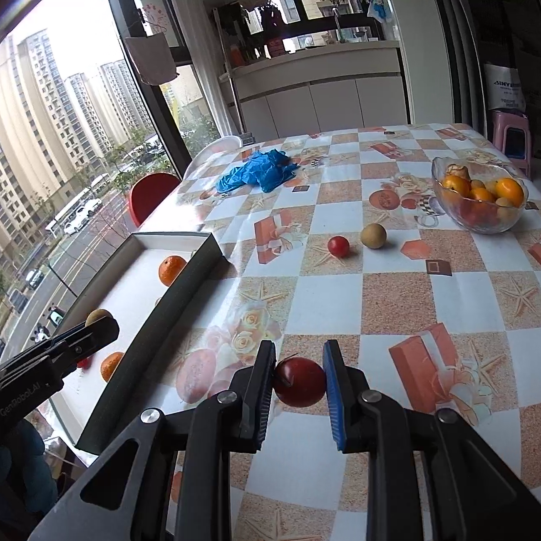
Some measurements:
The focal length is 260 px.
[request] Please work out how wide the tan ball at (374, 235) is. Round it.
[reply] About 1 inch.
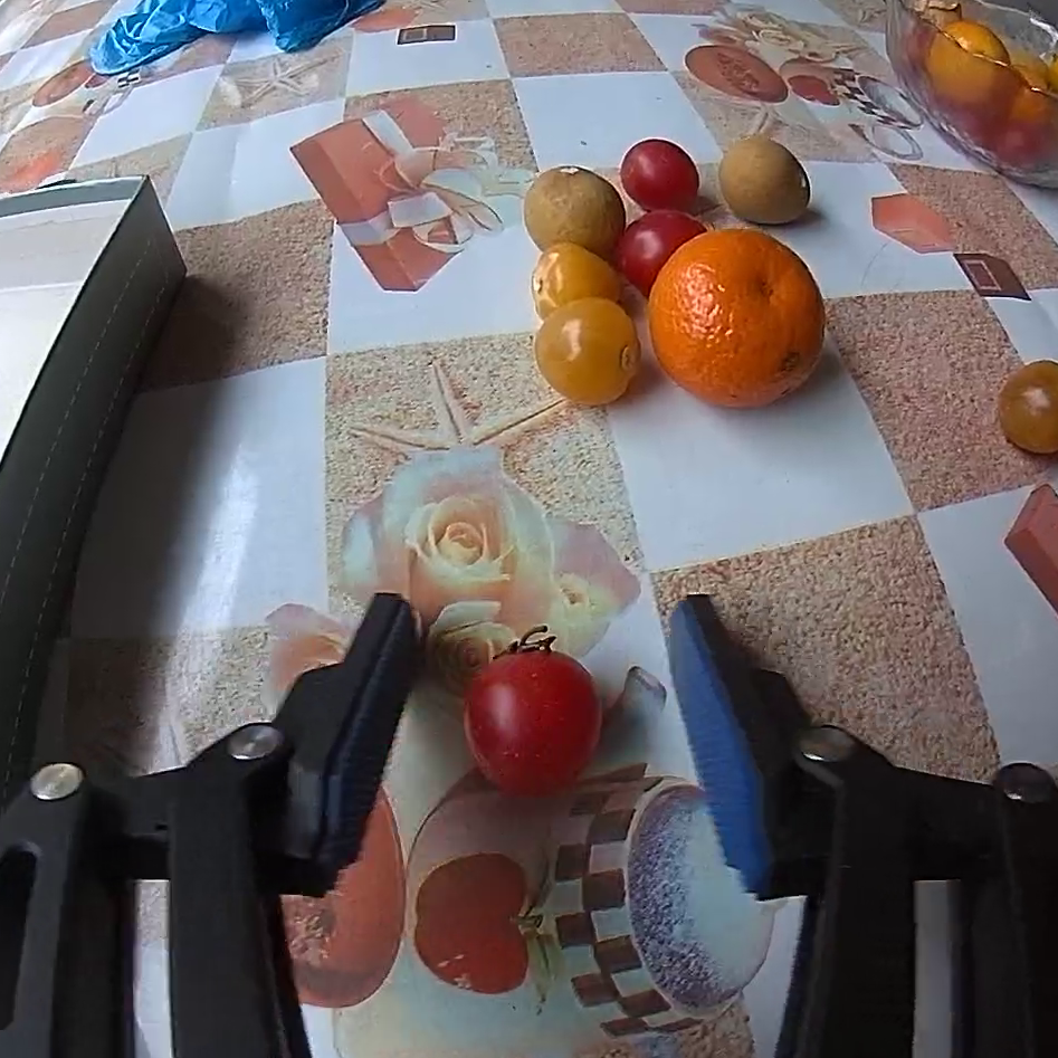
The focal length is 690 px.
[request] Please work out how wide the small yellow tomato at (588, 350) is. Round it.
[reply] About 1 inch.
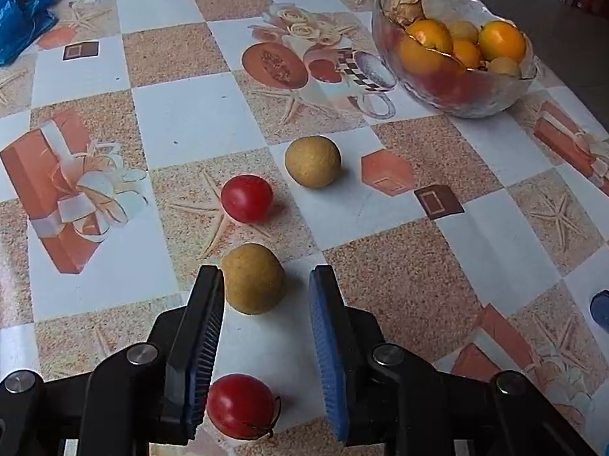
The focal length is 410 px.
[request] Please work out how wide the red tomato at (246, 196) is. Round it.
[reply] About 1 inch.
